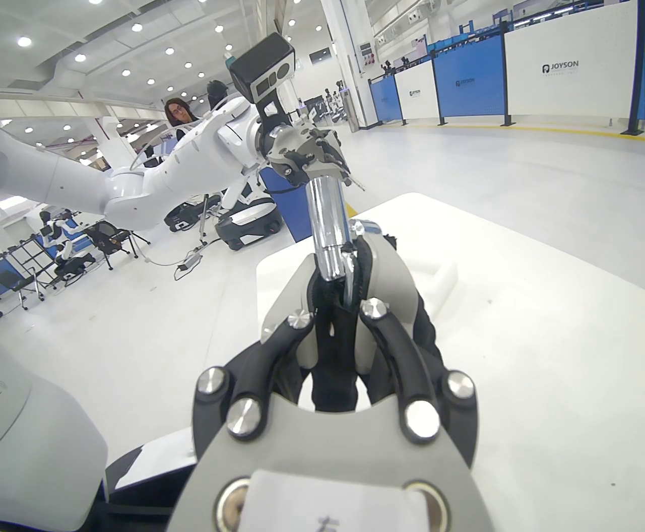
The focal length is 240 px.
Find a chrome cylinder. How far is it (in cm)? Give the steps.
Location: (326, 227)
Edges: (312, 231), (348, 225)
Size in pixels = √((348 - 312)² + (231 - 225)²) = 36 px
Actual size ≈ 1.7 cm
Depth = focal length × actual size / size in pixels = 240 × 1.7 / 36 = 11.3 cm
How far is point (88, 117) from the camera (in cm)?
477.4
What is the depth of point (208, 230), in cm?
387.4
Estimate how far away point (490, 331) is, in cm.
36.1
